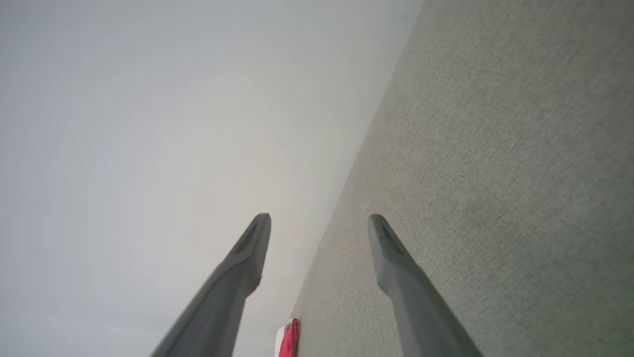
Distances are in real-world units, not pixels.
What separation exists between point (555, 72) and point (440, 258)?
130mm

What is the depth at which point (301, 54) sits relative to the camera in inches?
18.71

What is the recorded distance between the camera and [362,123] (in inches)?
21.99

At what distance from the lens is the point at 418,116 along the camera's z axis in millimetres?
239

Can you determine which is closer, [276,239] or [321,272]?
[321,272]

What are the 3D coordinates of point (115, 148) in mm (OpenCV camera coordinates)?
(-448, -66, 539)

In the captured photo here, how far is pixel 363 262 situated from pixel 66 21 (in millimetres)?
621

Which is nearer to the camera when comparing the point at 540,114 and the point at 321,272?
the point at 540,114

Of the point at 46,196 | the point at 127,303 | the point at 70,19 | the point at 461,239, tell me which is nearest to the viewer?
the point at 461,239

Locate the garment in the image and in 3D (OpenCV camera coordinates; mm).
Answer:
[290, 339], at (-49, 315, 472)

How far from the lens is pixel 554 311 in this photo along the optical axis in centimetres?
10.6

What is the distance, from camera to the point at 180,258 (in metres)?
0.733

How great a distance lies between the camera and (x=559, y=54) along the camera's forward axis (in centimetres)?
12.3

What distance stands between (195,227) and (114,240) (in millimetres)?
241

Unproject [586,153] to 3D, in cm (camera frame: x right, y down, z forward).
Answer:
(12.3, -1.1, 10.5)

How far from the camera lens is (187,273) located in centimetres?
77.1

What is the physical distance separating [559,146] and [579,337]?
3.39 inches

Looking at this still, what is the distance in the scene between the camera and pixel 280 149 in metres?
0.577
